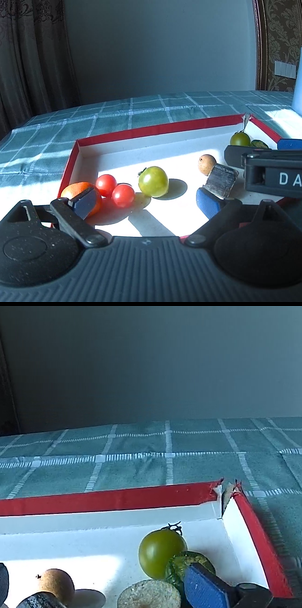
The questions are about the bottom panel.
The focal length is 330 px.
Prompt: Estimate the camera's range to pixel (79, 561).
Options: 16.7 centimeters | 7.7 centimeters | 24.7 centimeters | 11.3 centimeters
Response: 24.7 centimeters

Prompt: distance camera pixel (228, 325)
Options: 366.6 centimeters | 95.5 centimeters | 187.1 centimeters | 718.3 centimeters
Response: 95.5 centimeters

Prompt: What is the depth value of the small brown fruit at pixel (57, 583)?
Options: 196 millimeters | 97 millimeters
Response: 196 millimeters

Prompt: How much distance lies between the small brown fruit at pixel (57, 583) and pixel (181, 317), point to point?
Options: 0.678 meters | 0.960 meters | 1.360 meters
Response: 0.960 meters

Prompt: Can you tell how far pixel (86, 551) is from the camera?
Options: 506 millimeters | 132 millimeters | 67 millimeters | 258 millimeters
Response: 258 millimeters

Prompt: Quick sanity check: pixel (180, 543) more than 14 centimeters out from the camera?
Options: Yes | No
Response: Yes

